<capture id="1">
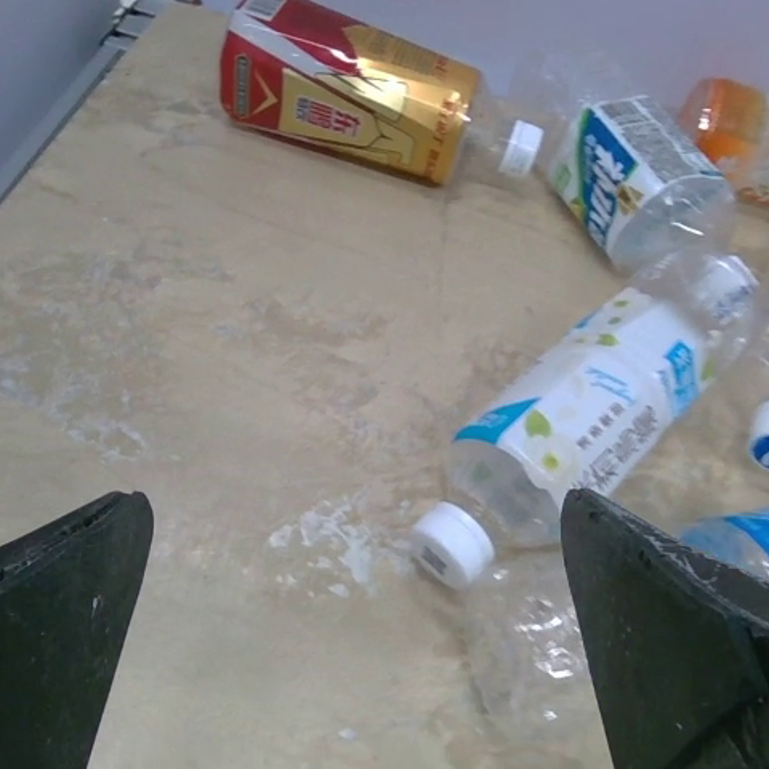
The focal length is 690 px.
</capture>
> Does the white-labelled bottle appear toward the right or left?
Right
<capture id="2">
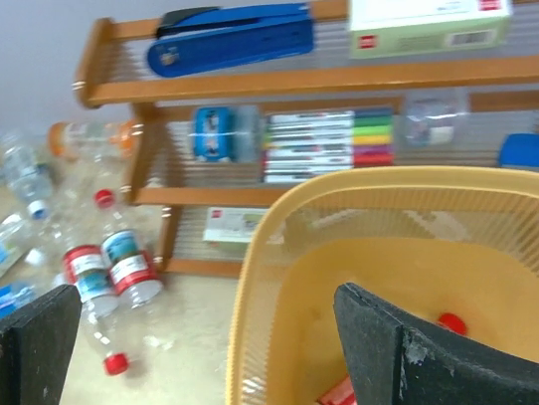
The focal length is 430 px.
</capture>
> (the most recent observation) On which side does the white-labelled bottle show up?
Left
